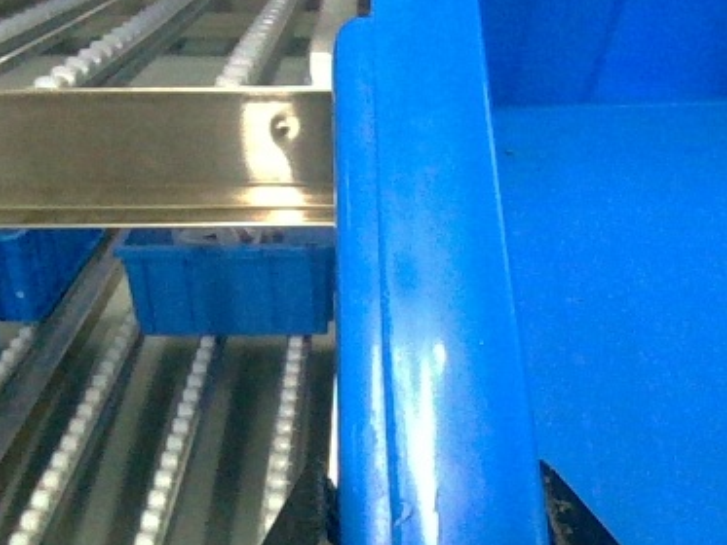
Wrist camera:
depth of the smaller blue bin at <229, 277>: 116 centimeters
